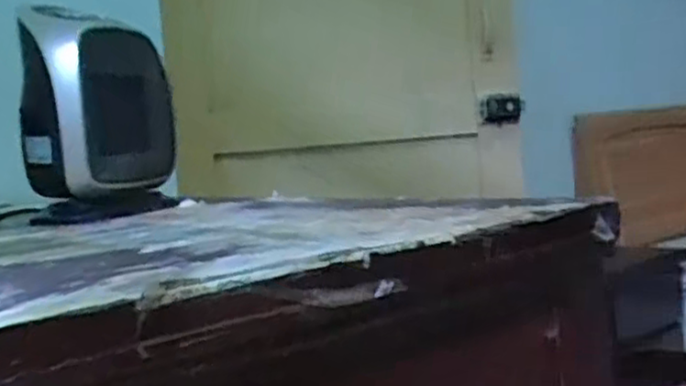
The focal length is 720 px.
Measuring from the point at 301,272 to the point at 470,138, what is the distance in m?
1.58

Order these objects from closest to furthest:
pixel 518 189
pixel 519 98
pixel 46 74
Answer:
pixel 46 74 → pixel 519 98 → pixel 518 189

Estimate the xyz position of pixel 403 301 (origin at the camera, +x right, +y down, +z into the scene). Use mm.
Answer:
(35, 63, 420)

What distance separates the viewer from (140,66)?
95.8 centimetres

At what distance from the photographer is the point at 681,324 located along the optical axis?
83.24 inches

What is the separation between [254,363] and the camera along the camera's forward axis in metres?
0.36

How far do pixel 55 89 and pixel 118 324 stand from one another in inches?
24.07

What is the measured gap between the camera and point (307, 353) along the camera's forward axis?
0.38 m

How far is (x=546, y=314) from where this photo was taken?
522 mm

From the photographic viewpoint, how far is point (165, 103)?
991 mm

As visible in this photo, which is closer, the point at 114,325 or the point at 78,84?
the point at 114,325

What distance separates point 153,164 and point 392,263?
66.4 cm

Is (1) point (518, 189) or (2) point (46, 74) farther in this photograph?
(1) point (518, 189)

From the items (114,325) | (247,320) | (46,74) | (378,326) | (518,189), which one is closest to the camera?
(114,325)

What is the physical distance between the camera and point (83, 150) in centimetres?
83.8

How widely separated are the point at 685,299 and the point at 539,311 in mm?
1787

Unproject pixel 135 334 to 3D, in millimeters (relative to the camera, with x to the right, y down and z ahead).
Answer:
(-92, 63, 321)

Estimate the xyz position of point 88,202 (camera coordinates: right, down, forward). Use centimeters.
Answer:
(-32.2, 1.2, 91.5)

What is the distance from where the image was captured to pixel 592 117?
2.39 metres

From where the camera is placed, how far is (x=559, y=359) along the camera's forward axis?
537 mm

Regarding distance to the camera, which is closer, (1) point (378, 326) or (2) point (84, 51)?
(1) point (378, 326)

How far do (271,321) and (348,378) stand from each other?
0.07 metres

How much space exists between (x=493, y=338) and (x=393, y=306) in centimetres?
10.6
